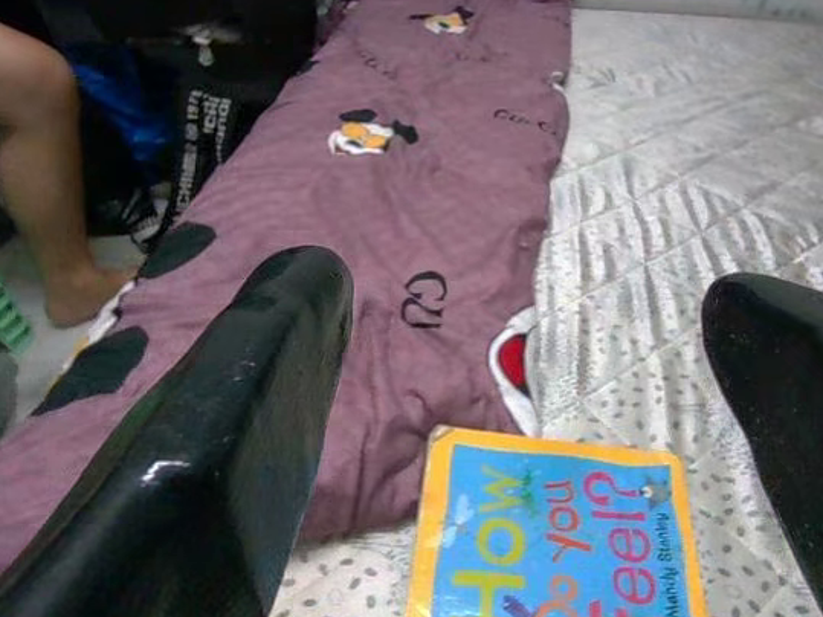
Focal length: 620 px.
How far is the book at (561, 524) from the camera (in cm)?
41.6
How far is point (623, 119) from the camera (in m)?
0.920
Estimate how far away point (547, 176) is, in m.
0.764
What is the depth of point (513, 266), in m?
0.597
